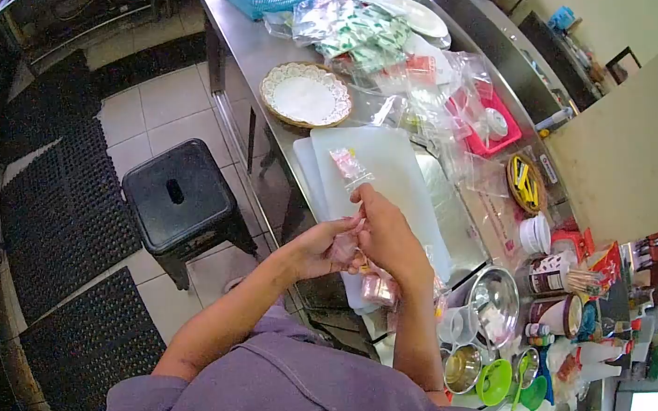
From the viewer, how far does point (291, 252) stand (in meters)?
0.353

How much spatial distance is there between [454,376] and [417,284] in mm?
376

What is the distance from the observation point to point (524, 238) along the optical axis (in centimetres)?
66.6

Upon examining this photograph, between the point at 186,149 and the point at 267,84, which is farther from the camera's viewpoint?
the point at 186,149

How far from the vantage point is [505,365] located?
51.4 centimetres

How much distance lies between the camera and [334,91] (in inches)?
25.10

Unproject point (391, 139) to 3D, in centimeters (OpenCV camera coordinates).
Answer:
(13.5, -14.3, 60.2)

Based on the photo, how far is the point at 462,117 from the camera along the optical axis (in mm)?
686

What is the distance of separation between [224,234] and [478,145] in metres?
0.775

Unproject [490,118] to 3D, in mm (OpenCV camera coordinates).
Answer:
(483, -266, 737)

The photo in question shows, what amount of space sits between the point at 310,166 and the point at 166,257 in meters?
0.562

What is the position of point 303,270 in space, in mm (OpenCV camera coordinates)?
(-32, 82, 360)

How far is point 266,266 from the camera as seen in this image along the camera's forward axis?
1.142ft

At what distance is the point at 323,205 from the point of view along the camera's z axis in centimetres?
52.6

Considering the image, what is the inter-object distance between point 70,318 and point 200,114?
4.652 ft

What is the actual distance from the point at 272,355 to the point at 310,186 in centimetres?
34.6

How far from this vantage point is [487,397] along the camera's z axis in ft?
1.559

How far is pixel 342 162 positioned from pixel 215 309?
0.347 metres

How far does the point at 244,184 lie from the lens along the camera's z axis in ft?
4.435
